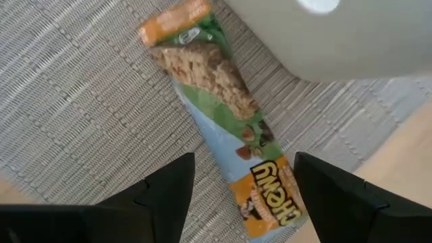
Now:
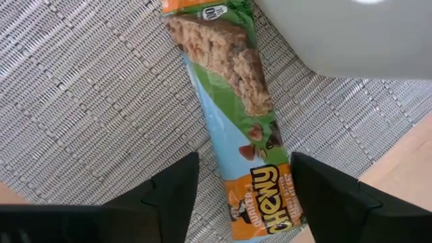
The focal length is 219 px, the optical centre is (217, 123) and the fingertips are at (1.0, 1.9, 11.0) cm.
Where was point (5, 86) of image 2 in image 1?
[19, 100]
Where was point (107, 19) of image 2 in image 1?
[109, 38]
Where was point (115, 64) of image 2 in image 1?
[116, 77]
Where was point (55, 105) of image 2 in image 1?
[63, 116]
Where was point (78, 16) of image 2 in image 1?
[84, 37]
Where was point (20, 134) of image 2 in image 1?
[31, 143]
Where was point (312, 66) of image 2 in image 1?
[296, 72]
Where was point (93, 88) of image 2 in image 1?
[96, 99]
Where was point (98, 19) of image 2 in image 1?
[101, 39]
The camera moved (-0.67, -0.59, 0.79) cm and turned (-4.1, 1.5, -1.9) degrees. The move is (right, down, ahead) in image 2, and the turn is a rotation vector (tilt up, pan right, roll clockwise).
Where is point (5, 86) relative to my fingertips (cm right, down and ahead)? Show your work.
In image 1: (19, 100)
Lens distortion: small
With the camera's turn undone = (19, 100) rotated by (4.1, -1.5, 1.9) degrees = (7, 76)
Parallax in y = 76 − 86 = -10 px
Pixels from centre = 76 − 123 = -47 px
Depth = (focal length × move down − pixels from centre × move ahead) ÷ parallax = (219 × (-0.59) − (-47) × 0.79) ÷ (-10) = (-129.21 − (-37.13)) ÷ (-10) = -92.08 ÷ (-10) = 9.2 cm
Right of the camera = (x − centre x) × depth ÷ focal length = (5 − 217) × 9.2 ÷ 219 = -8.9 cm
Down from the camera = (y − centre y) × depth ÷ focal length = (86 − 123) × 9.2 ÷ 219 = -1.6 cm
From the fingertips = (right, down, depth) − fingertips = (-8.9, -1.6, 9.2) − (1.0, 1.9, 11.0) = (-9.9, -3.5, -1.8) cm
Between the fingers? no
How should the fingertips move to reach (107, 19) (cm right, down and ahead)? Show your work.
In image 1: (109, 38)
Lens distortion: small
With the camera's turn undone = (109, 38) rotated by (4.1, -1.5, 1.9) degrees = (101, 14)
Parallax in x = 101 − 107 = -6 px, too small to triangulate
Depth by eye ≈ 9.5 cm
Right of the camera = (x − centre x) × depth ÷ focal length = (107 − 217) × 9.5 ÷ 219 = -4.8 cm
Down from the camera = (y − centre y) × depth ÷ focal length = (19 − 123) × 9.5 ÷ 219 = -4.5 cm
From the fingertips = (right, down, depth) − fingertips = (-4.8, -4.5, 9.5) − (1.0, 1.9, 11.0) = (-5.8, -6.4, -1.5) cm
Between the fingers? no
